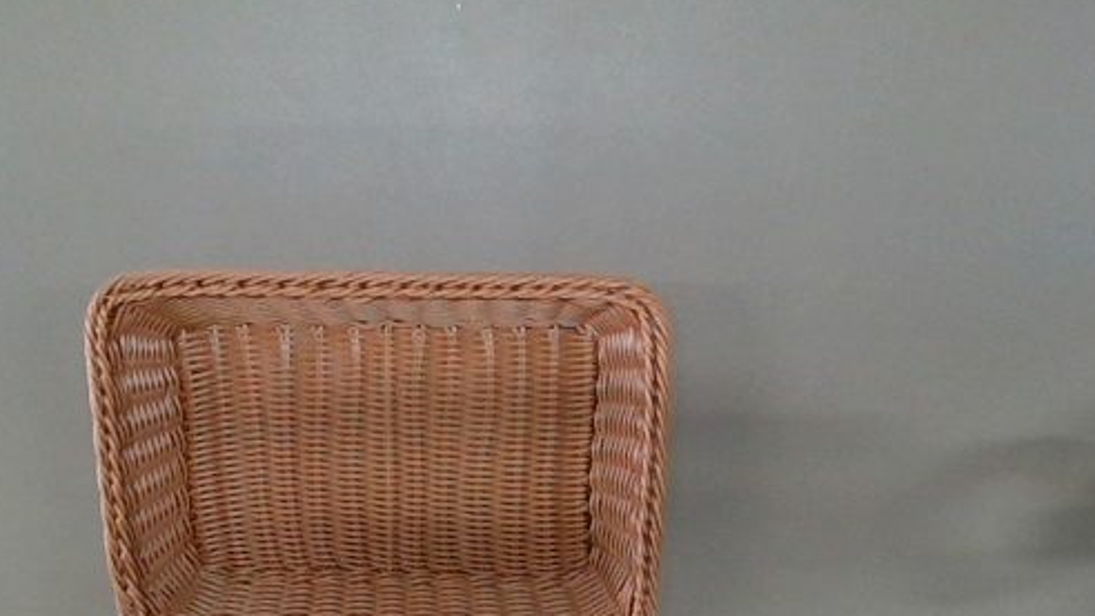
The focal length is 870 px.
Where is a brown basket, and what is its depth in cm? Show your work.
Location: (361, 463)
Opposite edges: (98, 460), (661, 470)
Size in the image = √((661 - 98)² + (470 - 460)²) = 563 px
Physical size ≈ 33.6 cm
Depth = focal length · physical size / size in the image = 870 · 33.6 / 563 = 51.9 cm
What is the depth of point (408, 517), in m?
0.59
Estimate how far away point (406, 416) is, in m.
0.57
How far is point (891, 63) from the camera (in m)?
0.51
